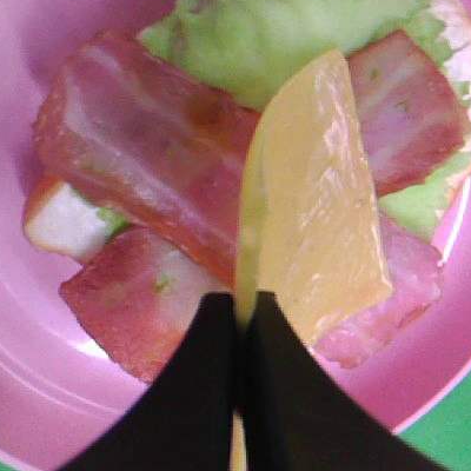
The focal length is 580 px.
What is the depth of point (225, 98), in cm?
15.3
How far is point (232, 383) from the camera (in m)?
0.096
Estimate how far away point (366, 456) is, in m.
0.065
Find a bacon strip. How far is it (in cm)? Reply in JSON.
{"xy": [416, 125], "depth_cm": 17.0}
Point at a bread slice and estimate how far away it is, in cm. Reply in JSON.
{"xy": [62, 224], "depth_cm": 16.4}
